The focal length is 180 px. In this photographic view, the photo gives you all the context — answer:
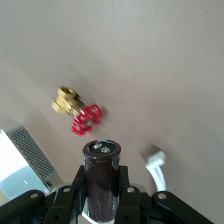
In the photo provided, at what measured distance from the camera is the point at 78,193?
123 mm

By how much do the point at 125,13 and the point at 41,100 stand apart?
7.37 inches

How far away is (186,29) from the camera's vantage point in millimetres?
218

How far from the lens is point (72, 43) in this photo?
0.864 feet

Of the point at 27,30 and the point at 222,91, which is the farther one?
the point at 27,30

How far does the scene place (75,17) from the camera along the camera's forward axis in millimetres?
253

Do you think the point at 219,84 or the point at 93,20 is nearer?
the point at 219,84

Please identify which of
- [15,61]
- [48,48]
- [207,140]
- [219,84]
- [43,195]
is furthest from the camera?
[15,61]

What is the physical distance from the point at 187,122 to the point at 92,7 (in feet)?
0.66

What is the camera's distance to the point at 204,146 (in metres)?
0.25

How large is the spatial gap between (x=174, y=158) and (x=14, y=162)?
26.1 centimetres

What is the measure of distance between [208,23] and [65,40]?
188 mm

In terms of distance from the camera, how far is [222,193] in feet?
0.84

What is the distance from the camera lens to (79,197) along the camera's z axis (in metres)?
0.12

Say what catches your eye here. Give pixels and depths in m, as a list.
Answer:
- red handle (83, 121): 0.243 m
- dark brown capacitor (102, 154): 0.132 m

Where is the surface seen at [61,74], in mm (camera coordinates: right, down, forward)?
(-79, -59, 281)

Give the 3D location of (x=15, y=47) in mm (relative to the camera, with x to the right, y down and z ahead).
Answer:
(-154, -103, 292)

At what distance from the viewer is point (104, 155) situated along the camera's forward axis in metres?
0.13
